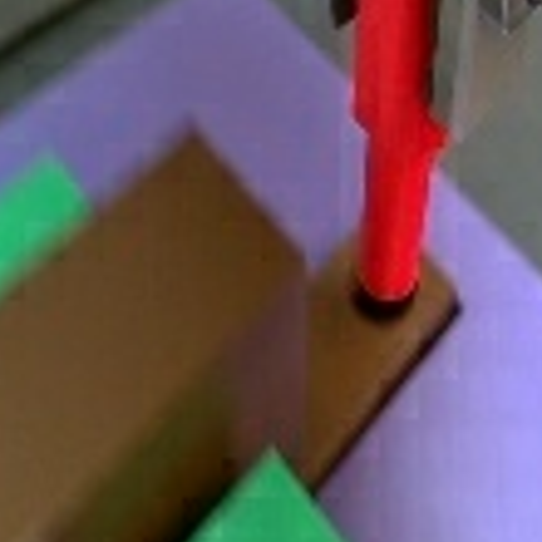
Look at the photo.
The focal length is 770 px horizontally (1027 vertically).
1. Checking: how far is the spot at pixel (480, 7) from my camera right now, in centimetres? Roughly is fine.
11 centimetres
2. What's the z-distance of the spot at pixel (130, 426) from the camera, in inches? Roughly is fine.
4 inches
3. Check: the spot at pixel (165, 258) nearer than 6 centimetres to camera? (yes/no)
No
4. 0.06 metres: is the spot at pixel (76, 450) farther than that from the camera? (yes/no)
Yes
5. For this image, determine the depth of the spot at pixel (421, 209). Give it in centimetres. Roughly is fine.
18 centimetres
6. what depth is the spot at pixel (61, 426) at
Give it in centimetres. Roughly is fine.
11 centimetres
